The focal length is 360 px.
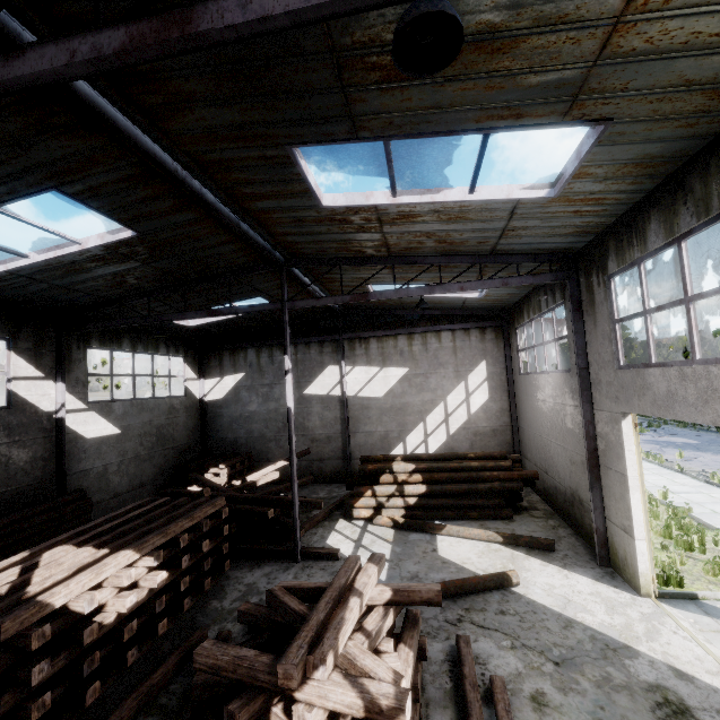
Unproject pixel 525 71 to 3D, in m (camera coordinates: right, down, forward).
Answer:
(1.84, -3.21, 4.03)

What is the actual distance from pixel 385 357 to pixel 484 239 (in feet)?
32.3

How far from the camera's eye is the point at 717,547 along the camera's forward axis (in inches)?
381

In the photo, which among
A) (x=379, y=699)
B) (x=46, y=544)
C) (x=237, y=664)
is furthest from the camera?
(x=46, y=544)

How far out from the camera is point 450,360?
57.4 ft

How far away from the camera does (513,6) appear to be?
10.9 feet

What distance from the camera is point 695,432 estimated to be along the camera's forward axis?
25.8m

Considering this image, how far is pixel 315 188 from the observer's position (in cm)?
683

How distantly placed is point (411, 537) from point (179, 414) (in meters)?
12.6

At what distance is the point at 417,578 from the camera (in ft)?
29.4

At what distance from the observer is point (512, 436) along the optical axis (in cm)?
1683

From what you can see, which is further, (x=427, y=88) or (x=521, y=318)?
(x=521, y=318)

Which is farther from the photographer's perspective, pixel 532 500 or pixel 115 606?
pixel 532 500

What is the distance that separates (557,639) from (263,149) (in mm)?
9828

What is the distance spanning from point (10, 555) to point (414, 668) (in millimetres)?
10467

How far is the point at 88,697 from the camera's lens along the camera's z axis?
5.56 metres

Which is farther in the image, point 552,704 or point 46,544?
point 46,544

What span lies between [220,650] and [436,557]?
6.89m

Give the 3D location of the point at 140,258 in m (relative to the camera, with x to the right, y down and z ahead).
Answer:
(-5.61, -2.60, 9.23)

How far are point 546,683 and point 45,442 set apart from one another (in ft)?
46.8

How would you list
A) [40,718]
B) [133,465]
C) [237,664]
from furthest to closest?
[133,465]
[40,718]
[237,664]

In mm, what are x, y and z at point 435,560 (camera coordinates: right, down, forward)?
(2043, 5407, 9785)

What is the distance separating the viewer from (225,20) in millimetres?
2362
